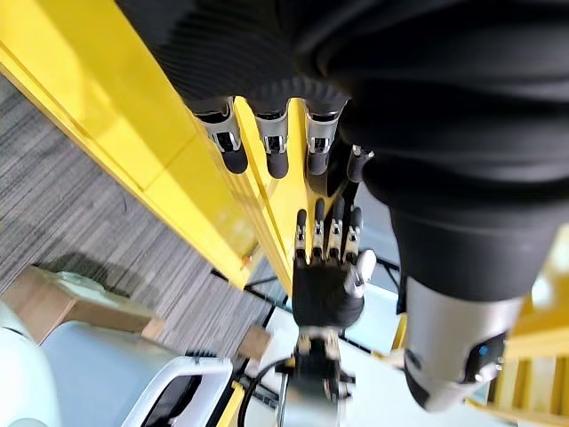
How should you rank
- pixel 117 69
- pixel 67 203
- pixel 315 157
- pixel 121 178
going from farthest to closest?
pixel 67 203 → pixel 121 178 → pixel 117 69 → pixel 315 157

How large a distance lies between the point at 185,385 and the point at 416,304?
762 millimetres

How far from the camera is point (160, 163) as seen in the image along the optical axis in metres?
0.693

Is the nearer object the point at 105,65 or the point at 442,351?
the point at 442,351

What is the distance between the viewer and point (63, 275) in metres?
0.738

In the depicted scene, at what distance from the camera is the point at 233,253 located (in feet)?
3.666

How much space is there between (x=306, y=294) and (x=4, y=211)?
71.6cm

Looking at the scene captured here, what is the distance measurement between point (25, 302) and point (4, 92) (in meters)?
0.446

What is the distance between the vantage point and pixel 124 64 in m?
0.547

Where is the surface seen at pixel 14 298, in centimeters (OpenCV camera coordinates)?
(-63.5, 15.7, 63.7)

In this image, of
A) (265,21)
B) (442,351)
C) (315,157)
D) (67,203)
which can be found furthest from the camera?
(67,203)

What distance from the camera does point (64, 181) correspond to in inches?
27.23

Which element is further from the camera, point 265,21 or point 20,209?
point 20,209

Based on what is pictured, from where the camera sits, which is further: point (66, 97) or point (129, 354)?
point (129, 354)

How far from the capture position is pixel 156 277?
1.054m

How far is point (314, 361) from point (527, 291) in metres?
0.252

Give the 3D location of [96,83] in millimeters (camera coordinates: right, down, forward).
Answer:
(-361, -273, 517)

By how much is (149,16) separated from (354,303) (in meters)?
0.286

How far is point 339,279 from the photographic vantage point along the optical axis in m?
0.308

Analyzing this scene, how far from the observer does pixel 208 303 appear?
1435 mm

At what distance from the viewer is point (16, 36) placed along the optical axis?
40.2 centimetres

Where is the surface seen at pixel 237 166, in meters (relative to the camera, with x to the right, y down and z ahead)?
(-0.031, -0.037, 0.162)
